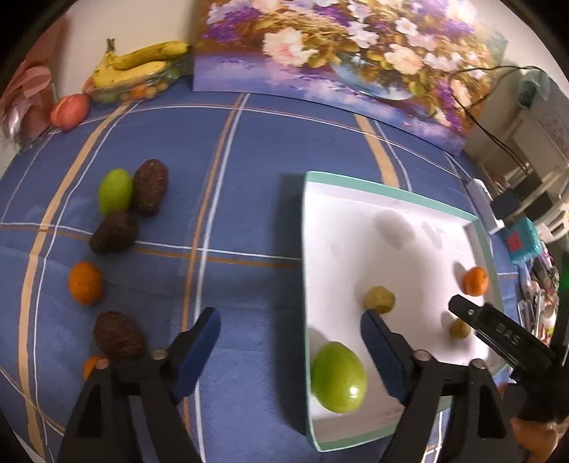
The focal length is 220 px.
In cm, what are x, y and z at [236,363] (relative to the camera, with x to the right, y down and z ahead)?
(-3.8, 8.4, 14.4)

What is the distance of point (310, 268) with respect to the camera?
186 mm

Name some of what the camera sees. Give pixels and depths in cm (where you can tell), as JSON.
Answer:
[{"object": "glossy green mango", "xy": [339, 376], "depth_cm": 12.4}, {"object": "counter", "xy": [231, 178], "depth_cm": 21.1}, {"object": "painting", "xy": [338, 53]}]

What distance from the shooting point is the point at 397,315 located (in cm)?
18.3

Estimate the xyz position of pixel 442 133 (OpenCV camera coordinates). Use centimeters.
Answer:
(34.1, -25.8, 34.1)

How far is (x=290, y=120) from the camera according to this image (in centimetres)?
27.5

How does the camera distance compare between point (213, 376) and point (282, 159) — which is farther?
point (282, 159)

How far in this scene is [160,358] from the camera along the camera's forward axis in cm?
6.5

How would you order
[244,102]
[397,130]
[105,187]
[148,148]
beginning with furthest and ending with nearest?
[397,130] > [244,102] > [148,148] > [105,187]

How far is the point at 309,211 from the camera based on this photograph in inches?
8.29

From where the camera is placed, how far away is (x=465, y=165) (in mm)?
391

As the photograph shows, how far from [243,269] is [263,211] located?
0.061m

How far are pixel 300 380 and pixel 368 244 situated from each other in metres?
0.142

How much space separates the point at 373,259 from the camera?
0.203 meters

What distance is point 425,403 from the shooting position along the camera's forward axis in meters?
0.044

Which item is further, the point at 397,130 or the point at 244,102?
the point at 397,130

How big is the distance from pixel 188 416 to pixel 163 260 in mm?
129

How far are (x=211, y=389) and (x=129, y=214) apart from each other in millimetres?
157
